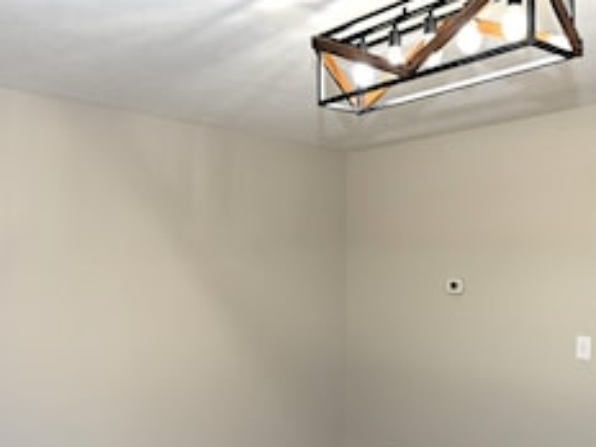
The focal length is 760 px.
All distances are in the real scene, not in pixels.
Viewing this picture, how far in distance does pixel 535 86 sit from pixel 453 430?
6.73 ft

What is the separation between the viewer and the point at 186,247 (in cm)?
440

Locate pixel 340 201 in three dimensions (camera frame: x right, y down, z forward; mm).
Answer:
(287, -136, 5257)

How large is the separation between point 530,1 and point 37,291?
2819 millimetres

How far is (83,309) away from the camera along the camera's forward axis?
3938mm

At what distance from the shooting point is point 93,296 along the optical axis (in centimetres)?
398

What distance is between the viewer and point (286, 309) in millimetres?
4867

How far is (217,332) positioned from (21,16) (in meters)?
2.28

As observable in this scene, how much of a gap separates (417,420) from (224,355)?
1.28 metres

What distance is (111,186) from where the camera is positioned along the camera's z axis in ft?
13.5

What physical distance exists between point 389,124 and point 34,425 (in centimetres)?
254

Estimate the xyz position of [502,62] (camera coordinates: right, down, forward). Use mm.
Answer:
(828, -643, 3166)

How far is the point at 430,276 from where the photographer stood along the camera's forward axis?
4.71 metres

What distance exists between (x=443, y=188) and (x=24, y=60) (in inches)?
99.3

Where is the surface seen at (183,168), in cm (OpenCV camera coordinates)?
(-66, -31, 441)

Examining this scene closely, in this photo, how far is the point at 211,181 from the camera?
14.9ft

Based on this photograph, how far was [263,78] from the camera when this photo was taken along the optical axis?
139 inches

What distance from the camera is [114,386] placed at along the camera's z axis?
158 inches
